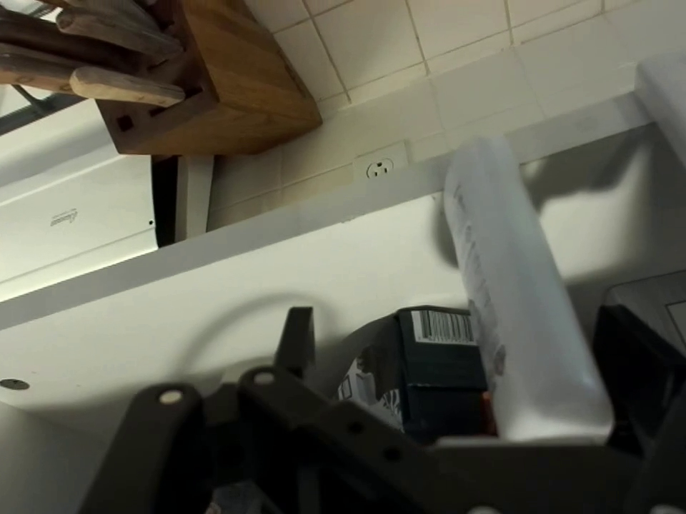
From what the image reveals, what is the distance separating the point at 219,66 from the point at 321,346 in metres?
0.303

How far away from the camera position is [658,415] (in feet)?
0.413

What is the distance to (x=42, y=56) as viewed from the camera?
1.264 feet

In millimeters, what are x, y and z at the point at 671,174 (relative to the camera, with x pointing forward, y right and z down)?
(200, 127, -32)

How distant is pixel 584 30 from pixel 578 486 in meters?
0.708

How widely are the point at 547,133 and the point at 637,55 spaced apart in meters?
0.526

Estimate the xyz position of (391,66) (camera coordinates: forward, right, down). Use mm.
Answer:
(698, 64, -254)

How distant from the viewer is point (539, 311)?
133 mm

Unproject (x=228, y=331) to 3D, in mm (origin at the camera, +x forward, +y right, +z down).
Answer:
(272, -59, 39)

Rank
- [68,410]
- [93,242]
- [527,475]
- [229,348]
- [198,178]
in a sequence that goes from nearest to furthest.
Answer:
[527,475] → [229,348] → [68,410] → [93,242] → [198,178]

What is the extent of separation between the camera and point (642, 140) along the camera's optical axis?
186 mm

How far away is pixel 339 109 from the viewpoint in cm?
73.7

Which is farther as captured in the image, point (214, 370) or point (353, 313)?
point (214, 370)

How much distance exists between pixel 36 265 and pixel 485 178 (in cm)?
59.9

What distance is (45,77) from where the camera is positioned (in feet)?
1.271

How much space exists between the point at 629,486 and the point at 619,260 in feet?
0.602

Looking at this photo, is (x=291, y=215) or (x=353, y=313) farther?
(x=353, y=313)

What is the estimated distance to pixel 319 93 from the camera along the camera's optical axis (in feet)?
2.369

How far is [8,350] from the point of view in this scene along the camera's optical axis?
0.893ft

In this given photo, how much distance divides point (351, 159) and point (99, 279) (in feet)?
1.526

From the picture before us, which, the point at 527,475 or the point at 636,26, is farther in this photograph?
the point at 636,26

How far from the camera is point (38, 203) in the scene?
0.644m

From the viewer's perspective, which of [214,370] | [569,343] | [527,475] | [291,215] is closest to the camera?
[527,475]
